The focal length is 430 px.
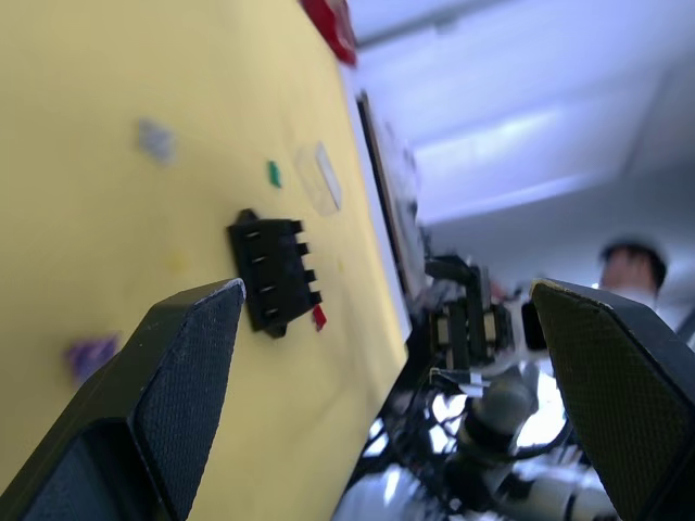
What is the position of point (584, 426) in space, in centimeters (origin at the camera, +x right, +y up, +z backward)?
(4.6, -3.2, -7.9)

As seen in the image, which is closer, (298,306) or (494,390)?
(298,306)

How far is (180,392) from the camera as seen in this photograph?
0.224 ft

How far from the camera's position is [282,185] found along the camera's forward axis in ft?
1.231

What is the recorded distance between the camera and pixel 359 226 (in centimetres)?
60.0

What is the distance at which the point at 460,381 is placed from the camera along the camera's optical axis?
32.7cm

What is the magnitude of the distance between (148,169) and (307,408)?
0.611ft

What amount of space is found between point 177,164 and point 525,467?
42.3 centimetres

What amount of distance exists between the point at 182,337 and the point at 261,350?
0.649ft

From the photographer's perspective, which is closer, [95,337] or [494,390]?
[95,337]

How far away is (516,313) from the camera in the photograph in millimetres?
316

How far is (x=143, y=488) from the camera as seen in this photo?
6.2cm

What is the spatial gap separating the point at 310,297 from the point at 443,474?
29.2 cm

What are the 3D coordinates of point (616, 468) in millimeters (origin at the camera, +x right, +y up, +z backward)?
(45, -36, -69)

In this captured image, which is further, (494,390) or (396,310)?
(396,310)

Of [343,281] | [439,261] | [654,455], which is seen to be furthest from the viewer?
[343,281]

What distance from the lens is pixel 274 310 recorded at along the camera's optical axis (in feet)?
0.847

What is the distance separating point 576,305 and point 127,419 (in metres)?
0.081

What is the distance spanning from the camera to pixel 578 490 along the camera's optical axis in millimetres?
385

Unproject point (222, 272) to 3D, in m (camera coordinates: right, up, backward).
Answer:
(-0.071, -0.010, -0.247)

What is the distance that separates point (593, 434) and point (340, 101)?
73.2 centimetres

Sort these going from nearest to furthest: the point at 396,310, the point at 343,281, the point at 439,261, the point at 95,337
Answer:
1. the point at 95,337
2. the point at 439,261
3. the point at 343,281
4. the point at 396,310

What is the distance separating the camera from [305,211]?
1.339ft
